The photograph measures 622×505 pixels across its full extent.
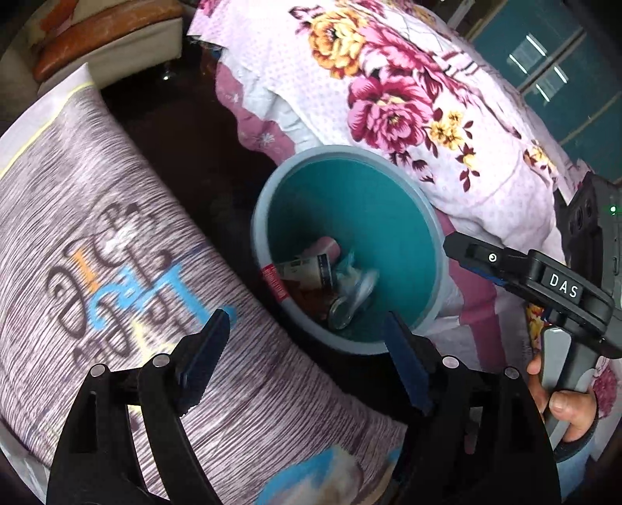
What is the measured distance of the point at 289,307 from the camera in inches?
7.44

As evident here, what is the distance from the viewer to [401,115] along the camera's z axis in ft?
0.785

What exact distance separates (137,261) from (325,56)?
340 mm

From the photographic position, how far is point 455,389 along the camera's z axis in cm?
5.5

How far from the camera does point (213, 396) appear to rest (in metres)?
0.107

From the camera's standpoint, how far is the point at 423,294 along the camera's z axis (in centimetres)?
26.8

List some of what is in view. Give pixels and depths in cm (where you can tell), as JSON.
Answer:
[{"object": "grey striped printed cloth", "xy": [97, 253]}, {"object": "round bin", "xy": [268, 217], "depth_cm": 21.3}, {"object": "can", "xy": [344, 312], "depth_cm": 34.4}, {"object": "tube-like package", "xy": [303, 267], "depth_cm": 35.1}]

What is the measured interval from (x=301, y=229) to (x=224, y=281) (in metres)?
0.285

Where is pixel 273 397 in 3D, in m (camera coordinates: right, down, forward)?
(-0.018, 0.083, 0.118)

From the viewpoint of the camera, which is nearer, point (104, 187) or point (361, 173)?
point (104, 187)

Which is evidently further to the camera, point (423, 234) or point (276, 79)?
point (276, 79)

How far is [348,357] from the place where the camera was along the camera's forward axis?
196 mm

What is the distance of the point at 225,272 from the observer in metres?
0.141

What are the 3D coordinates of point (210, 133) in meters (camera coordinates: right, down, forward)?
(-0.353, -0.450, 0.772)

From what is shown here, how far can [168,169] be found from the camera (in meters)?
0.687

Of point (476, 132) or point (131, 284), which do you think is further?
point (476, 132)

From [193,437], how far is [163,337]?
0.063 m

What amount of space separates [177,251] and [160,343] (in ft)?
0.180
